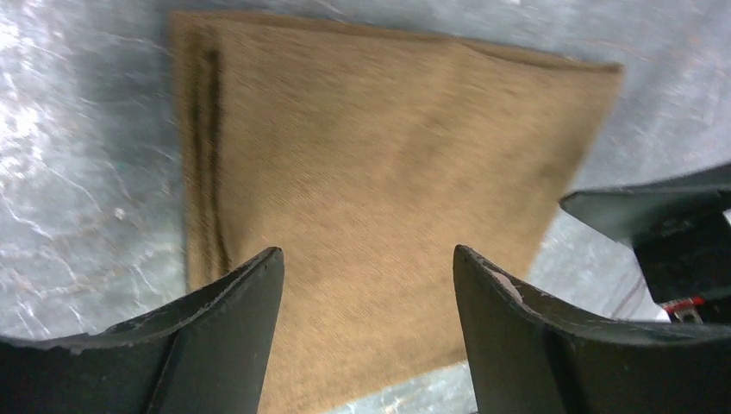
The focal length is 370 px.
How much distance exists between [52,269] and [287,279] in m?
0.09

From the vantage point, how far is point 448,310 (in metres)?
0.28

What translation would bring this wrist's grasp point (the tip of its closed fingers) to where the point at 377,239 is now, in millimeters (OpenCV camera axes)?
(6, -1, 56)

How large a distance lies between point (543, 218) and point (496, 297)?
212 mm

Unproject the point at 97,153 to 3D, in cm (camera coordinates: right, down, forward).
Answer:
(-9.1, -1.8, 12.3)

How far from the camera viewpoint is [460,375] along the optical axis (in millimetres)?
354

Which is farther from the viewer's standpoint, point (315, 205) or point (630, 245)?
point (630, 245)

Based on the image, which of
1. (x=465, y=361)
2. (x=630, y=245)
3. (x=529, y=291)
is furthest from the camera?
(x=465, y=361)

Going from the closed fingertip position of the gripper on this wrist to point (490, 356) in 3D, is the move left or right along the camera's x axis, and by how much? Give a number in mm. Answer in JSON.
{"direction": "right", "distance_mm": 35}

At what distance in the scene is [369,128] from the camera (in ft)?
0.56

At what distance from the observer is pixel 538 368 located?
2.90 inches

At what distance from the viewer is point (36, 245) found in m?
0.13

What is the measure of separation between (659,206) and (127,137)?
0.25 m

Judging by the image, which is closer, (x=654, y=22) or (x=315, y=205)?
(x=315, y=205)

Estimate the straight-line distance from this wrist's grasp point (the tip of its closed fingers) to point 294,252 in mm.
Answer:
48

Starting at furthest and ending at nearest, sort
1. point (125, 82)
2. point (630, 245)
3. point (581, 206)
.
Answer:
point (630, 245) > point (581, 206) > point (125, 82)

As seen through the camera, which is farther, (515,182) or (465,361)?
(465,361)

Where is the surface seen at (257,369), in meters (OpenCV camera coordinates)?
(-0.035, 0.050, 0.114)

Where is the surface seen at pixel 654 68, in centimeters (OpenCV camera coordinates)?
(20.5, -10.1, 26.6)

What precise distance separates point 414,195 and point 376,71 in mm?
71

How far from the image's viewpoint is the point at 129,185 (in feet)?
0.43

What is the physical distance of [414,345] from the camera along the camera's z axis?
0.28 meters

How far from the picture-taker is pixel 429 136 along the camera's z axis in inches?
7.45

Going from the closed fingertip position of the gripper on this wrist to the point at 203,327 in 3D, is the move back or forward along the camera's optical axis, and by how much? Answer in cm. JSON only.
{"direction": "back", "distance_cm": 7.1}

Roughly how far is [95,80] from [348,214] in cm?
11.3

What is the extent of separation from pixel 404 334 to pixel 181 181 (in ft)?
0.61

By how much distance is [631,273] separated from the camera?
46.6 cm
